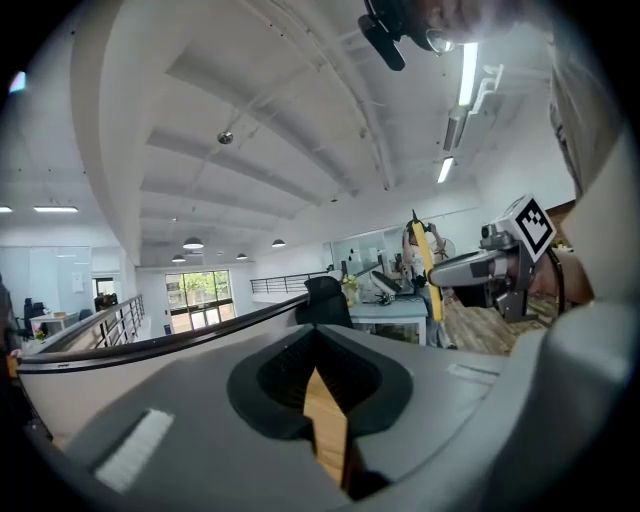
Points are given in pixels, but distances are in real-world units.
### If I drew a straight line from pixel x=188, y=224 to pixel x=313, y=245, how long would it be?
4.96 m.

### Report the depth value at pixel x=313, y=245.
6.22 m.

### Estimate depth: pixel x=306, y=273.
6.29 m.

